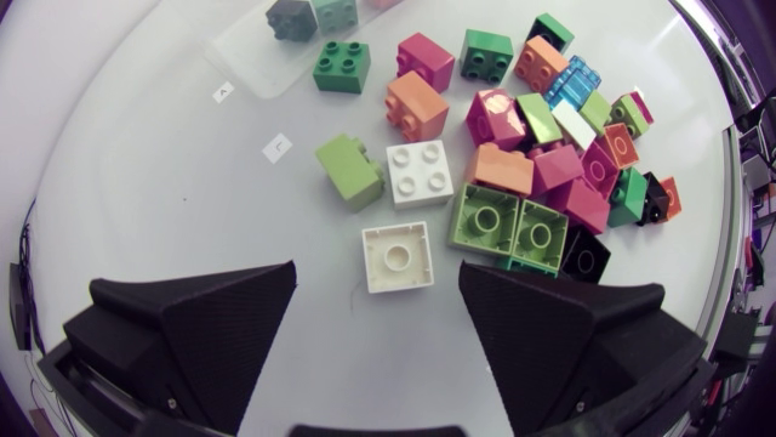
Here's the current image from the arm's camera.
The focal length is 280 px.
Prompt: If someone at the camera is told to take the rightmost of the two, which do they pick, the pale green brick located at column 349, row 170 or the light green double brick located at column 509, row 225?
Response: The light green double brick

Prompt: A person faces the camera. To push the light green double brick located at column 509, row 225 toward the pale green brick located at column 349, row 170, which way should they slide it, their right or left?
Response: Right

